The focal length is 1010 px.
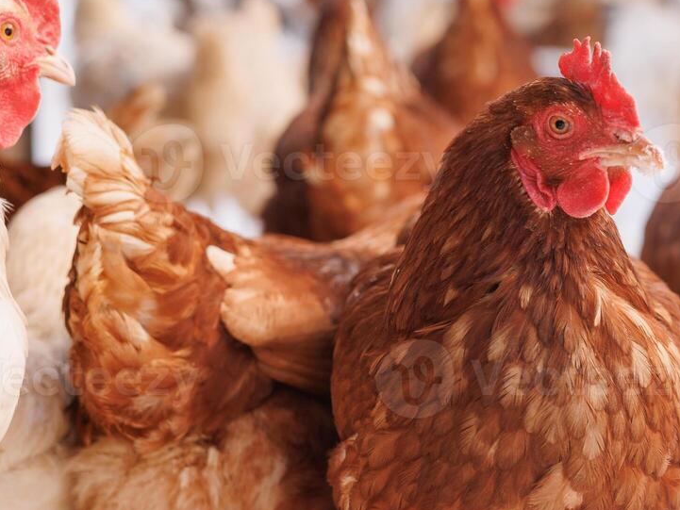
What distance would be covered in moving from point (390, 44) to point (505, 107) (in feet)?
16.5

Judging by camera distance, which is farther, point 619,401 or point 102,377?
point 102,377

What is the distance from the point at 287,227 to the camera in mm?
2980

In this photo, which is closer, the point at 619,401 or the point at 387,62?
the point at 619,401

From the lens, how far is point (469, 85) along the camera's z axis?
12.9 feet

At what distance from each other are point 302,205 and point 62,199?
817 mm

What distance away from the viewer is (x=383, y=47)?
9.51 feet

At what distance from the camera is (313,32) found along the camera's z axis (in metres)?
3.87

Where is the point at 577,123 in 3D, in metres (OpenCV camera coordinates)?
(0.32, -0.18, 1.32)

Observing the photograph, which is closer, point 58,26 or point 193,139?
point 58,26

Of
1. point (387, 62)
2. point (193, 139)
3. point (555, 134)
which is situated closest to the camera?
point (555, 134)

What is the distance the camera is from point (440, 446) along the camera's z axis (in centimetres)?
143

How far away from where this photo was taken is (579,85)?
4.45 feet

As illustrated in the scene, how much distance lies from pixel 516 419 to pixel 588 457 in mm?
112

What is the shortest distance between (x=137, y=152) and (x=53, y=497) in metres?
0.96

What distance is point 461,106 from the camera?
156 inches

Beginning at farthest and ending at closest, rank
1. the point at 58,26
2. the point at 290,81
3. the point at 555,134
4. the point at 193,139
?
1. the point at 290,81
2. the point at 193,139
3. the point at 58,26
4. the point at 555,134

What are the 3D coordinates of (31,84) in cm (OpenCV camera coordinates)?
(-47, -26, 161)

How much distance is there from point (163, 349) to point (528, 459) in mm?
657

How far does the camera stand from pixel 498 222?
1.43 metres

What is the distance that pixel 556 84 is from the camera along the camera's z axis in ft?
4.46

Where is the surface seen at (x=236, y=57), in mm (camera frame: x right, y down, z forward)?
(-445, -860, 4423)

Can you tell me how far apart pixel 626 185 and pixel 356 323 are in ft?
1.73
